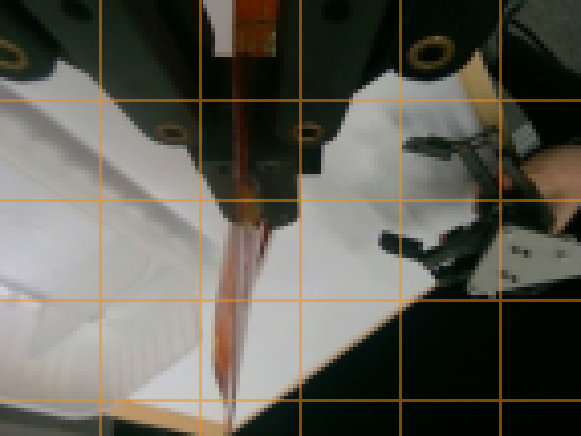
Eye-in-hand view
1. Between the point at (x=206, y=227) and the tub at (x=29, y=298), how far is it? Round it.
About 16 cm, straight-line.
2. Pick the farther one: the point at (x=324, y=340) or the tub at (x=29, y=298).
Farther: the point at (x=324, y=340)
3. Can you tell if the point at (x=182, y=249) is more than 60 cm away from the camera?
No.
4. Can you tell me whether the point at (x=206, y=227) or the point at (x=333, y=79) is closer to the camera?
Closer: the point at (x=333, y=79)
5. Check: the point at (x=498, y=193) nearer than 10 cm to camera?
No.
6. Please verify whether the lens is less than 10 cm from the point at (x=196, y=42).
Yes.
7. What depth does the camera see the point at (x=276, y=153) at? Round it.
I'd say 8 cm.
